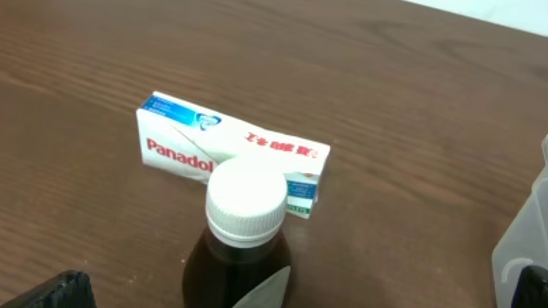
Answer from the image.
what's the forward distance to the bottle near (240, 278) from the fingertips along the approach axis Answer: 0.063 metres
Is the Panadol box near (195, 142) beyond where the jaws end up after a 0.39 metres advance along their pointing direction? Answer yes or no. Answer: No
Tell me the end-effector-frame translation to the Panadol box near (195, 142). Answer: 0.061 metres left, then 0.053 metres down, then 0.176 metres forward
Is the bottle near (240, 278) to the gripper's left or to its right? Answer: Left
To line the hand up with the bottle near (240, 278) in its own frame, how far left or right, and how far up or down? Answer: 0.021 metres left, then 0.057 metres down
